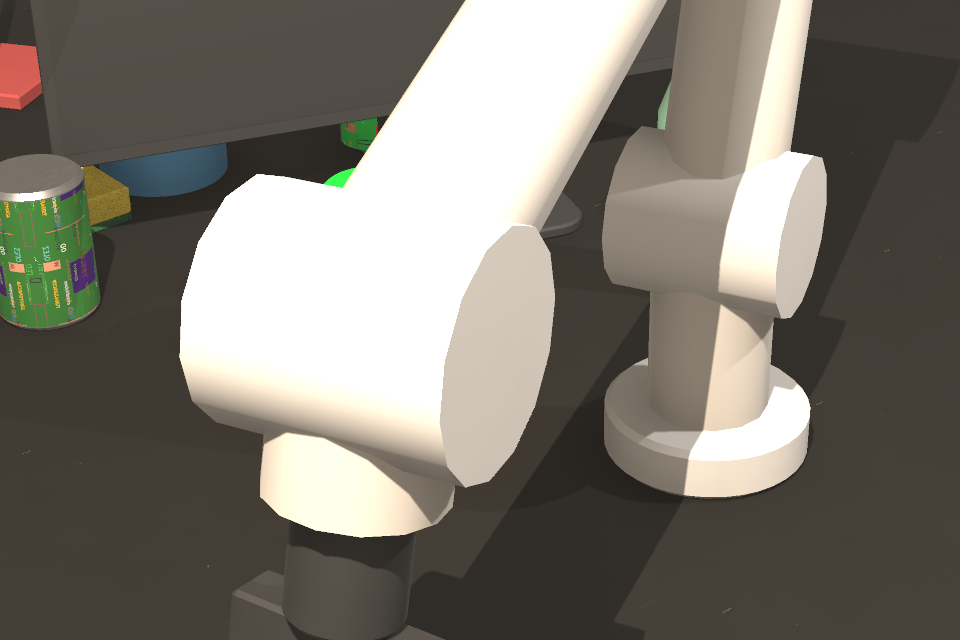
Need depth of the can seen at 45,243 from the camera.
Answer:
4.4 ft
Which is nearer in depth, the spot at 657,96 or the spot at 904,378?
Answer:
the spot at 904,378
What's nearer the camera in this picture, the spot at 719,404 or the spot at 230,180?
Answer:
the spot at 719,404
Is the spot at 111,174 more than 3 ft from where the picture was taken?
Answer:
yes
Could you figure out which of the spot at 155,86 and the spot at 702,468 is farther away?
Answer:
the spot at 155,86
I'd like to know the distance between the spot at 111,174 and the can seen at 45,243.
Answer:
0.8 ft
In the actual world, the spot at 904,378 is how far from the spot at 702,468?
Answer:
0.7 ft
